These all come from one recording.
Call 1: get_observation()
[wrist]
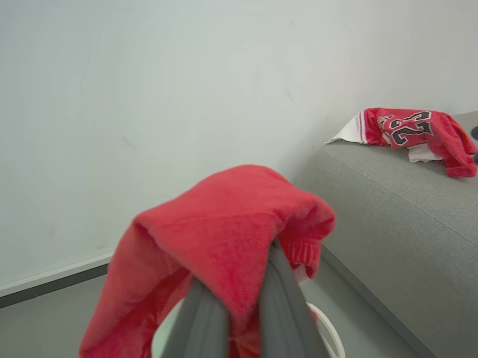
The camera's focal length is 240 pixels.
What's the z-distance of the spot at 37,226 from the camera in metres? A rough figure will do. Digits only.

0.53

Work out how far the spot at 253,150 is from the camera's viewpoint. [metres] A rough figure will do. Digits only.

0.72

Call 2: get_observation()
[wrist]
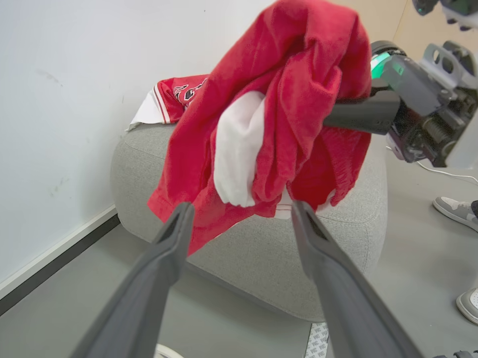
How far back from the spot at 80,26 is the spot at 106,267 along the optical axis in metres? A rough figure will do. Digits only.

0.16

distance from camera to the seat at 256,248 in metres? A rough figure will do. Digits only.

0.42

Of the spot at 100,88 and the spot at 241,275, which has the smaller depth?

spot at 241,275

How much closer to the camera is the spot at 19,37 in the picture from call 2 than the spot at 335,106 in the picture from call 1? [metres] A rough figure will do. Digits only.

0.39

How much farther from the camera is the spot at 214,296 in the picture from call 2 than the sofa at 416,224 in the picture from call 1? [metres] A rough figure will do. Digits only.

0.15

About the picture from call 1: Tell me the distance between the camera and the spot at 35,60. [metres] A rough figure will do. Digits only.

0.40

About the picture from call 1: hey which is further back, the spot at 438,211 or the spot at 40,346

spot at 40,346

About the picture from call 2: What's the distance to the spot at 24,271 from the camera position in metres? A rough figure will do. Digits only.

0.51

